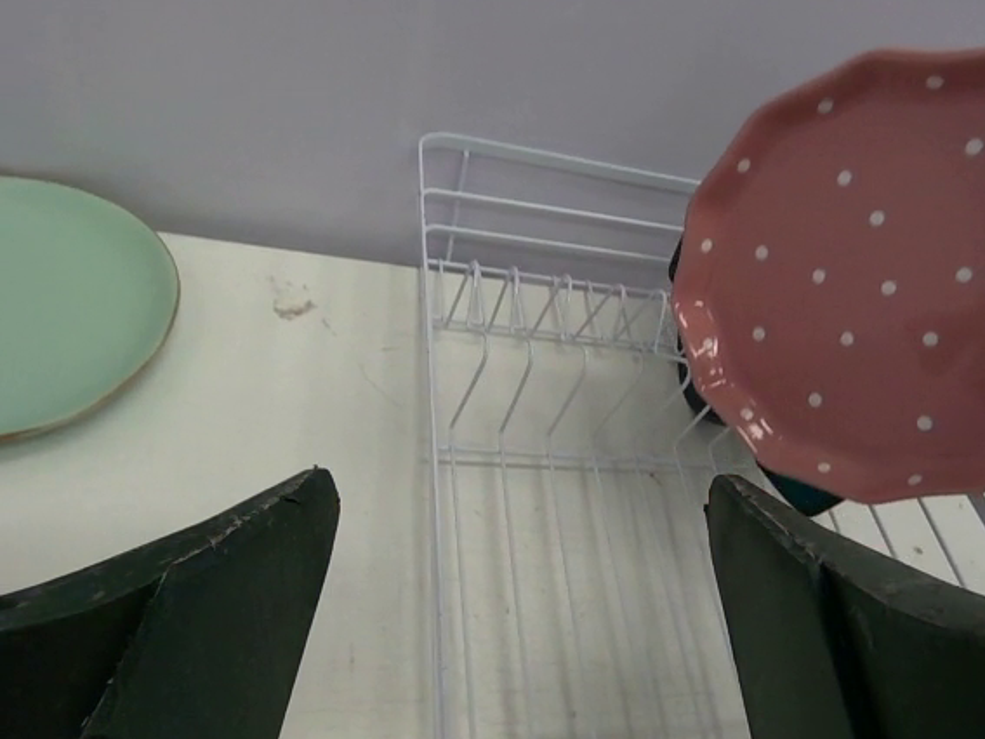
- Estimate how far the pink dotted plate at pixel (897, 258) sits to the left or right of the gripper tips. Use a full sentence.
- Laterally, the pink dotted plate lies away from the gripper tips by 16.0 cm right.
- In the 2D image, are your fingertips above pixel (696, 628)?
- Yes.
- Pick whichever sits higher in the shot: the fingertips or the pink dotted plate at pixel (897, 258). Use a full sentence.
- The pink dotted plate at pixel (897, 258) is higher in the shot.
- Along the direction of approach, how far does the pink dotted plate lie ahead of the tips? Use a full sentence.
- Only counting the approach direction, the pink dotted plate is forward of the fingertip plane by 16.0 cm.
